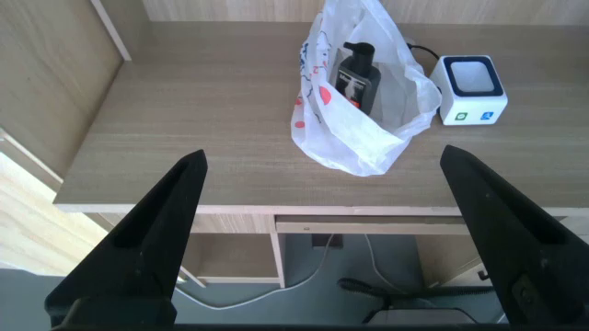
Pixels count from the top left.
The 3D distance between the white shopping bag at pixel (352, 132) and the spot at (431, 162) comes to 155 mm.
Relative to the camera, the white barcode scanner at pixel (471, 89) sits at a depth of 484 mm.
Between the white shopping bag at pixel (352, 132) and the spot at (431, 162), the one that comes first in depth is the white shopping bag at pixel (352, 132).
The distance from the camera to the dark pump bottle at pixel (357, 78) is 442 mm.
